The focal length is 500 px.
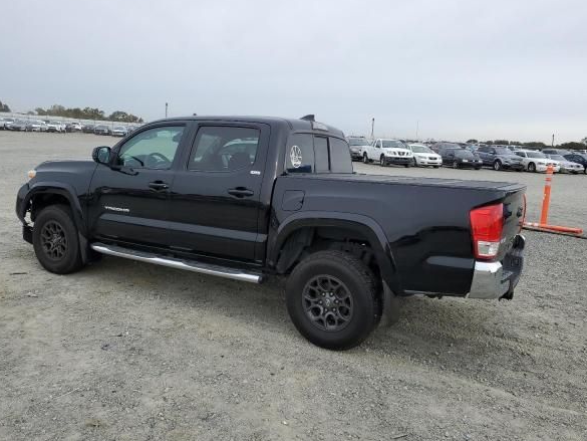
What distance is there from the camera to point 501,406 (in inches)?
128

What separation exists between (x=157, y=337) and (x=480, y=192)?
2.72 metres

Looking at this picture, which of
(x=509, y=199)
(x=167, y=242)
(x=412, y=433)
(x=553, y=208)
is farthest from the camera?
(x=553, y=208)

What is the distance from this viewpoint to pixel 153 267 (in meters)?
6.05

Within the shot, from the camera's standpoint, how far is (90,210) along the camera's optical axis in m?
5.27

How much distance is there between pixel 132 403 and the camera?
309cm

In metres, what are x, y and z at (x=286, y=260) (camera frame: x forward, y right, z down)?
(4.25, -0.06, 0.34)

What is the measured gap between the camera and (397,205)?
12.0 feet

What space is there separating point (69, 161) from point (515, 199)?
4.60m

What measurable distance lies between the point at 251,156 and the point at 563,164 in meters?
33.6

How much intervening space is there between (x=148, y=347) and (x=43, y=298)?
158 centimetres

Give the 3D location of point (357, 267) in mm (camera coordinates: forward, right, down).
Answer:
(3806, 487, 358)

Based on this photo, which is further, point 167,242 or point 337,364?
point 167,242

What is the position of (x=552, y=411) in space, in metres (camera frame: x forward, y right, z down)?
(3.22, 1.67, 1.23)

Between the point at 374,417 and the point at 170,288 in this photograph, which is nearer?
the point at 374,417

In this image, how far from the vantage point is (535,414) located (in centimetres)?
318

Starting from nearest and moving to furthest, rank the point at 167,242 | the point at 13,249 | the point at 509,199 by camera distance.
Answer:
the point at 509,199 → the point at 167,242 → the point at 13,249

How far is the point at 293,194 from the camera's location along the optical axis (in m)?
4.12

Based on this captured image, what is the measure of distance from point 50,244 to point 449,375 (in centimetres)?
438

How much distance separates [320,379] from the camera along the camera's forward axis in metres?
3.52

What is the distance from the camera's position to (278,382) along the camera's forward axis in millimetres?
3449

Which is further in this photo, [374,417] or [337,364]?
[337,364]

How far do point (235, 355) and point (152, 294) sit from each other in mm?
1633
